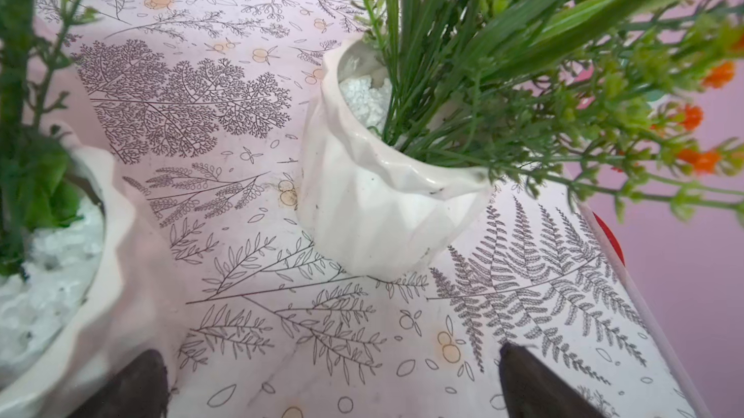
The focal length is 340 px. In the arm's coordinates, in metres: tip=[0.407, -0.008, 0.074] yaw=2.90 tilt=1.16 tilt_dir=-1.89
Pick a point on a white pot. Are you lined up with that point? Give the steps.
White pot: at (382, 209)
Spot straight below the gripper: (304, 406)
Gap right in the image: about 0.019 m
Gap up in the image: about 0.053 m
Image right, in the arm's axes = (cos(yaw), sin(yaw)) = (cos(2.90), sin(2.90)) = (-0.971, 0.239)
Image up, in the arm's axes = (-sin(yaw), cos(yaw)) = (-0.239, -0.971)
Move = gap right * image right + gap up * image up = 0.019 * (-0.971, 0.239) + 0.053 * (-0.239, -0.971) = (-0.031, -0.047) m
Goal = tip + move = (0.407, -0.008) + (-0.031, -0.047) = (0.376, -0.055) m
Distance to move = sqrt((-0.031)^2 + (-0.047)^2) = 0.056 m
Lined up (within 0.02 m)? 0.056 >= 0.02, so no
